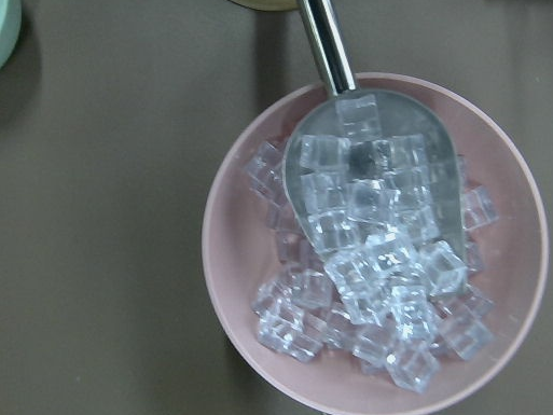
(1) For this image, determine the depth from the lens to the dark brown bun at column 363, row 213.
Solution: I can't answer that: there isn't a dark brown bun in the photo.
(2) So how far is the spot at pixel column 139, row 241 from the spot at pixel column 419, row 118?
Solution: about 22.7 centimetres
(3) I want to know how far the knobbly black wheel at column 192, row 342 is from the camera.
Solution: I can't see the knobbly black wheel here.
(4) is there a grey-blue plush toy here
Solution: no
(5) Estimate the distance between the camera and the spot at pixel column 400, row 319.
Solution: about 29.6 centimetres
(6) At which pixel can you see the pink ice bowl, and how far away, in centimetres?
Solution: column 372, row 249, 29.5 centimetres
